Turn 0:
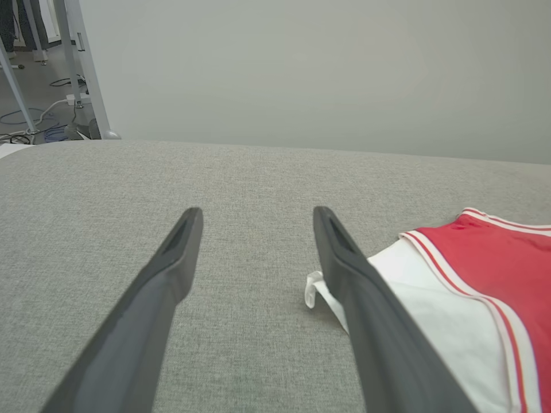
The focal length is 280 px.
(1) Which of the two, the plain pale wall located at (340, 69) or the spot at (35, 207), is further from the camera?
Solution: The plain pale wall located at (340, 69).
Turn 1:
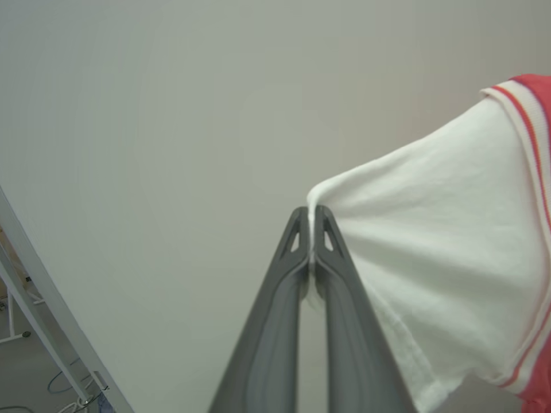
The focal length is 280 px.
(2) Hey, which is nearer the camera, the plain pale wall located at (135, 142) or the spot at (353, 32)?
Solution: The spot at (353, 32).
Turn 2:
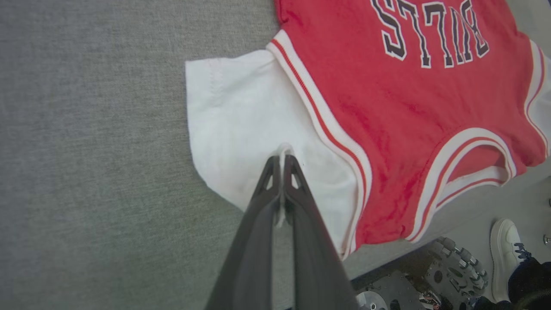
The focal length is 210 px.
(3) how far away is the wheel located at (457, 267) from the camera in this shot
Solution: 37.8 cm.
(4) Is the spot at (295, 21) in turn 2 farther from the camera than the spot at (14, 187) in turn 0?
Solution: No.
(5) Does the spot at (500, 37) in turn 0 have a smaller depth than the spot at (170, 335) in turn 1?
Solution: No.
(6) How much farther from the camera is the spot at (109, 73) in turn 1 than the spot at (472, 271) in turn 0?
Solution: 5.5 cm.
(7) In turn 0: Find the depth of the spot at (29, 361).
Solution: 14.8 cm.
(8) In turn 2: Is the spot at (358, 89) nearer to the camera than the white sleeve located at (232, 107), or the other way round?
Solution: The white sleeve located at (232, 107).
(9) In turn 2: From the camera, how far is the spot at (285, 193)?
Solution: 8.0 cm.
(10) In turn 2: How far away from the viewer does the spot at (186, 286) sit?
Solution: 12.0 cm.
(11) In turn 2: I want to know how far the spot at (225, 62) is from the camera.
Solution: 12.4 cm.
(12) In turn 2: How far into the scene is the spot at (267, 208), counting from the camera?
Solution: 7.3 cm.
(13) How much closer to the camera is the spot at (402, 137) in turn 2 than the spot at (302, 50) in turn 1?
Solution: 8.7 cm.
